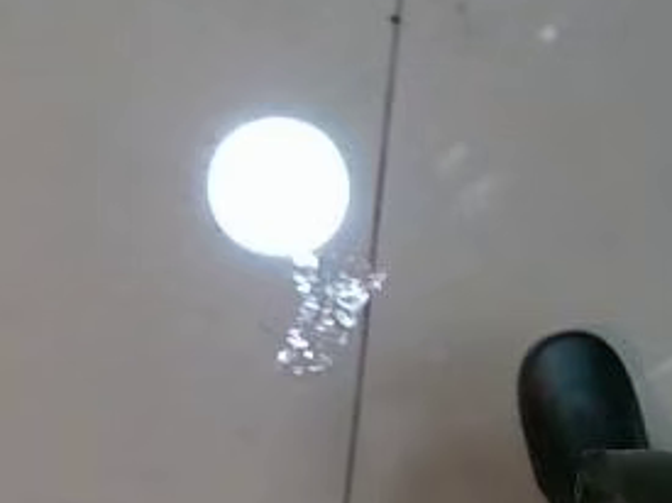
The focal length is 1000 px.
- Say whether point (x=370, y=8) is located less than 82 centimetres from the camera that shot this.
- Yes.
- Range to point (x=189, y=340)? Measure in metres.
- 0.639 metres.
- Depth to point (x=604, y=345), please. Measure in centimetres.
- 61.7 centimetres.
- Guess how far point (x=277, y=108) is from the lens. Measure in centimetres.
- 64.2 centimetres.
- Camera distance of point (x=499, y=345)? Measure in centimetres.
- 63.2 centimetres.
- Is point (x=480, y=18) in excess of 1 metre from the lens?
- No.
